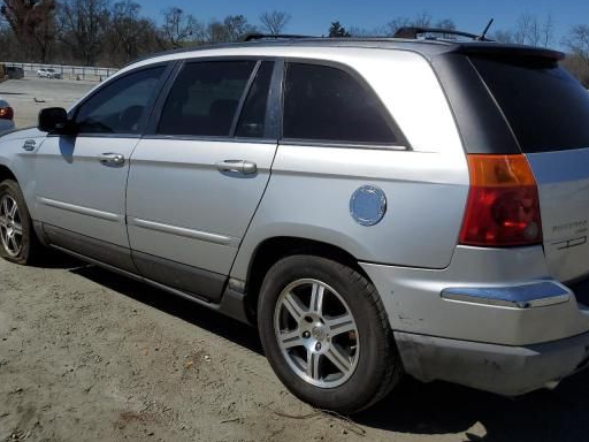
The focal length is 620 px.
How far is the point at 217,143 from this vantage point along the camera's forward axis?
3.41m

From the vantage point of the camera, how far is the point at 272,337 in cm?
325

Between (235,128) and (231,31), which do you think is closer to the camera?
(235,128)

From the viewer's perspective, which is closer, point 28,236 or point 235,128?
point 235,128

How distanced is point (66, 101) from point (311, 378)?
1068 inches

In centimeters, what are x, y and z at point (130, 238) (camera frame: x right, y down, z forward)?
(-105, 11, 399)

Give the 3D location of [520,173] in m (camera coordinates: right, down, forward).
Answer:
(0.91, -0.19, 2.48)

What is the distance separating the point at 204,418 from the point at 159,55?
2377 millimetres

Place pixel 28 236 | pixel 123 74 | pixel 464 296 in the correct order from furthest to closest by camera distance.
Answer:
pixel 28 236
pixel 123 74
pixel 464 296

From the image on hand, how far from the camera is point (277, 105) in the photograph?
127 inches

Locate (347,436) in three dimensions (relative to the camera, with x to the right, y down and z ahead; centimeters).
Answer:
(25, 101, 293)

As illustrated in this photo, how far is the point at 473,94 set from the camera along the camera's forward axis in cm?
261

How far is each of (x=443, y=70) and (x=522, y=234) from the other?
78cm

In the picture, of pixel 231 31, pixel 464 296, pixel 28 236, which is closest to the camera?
pixel 464 296

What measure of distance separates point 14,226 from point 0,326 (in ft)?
4.69

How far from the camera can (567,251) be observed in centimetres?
260

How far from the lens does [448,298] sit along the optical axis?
2.52m

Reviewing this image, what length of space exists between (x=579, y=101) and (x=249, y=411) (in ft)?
7.50

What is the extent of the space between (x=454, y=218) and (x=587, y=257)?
0.72m

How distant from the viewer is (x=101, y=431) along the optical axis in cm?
296

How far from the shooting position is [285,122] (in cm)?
316

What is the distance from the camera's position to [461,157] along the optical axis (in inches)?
98.5
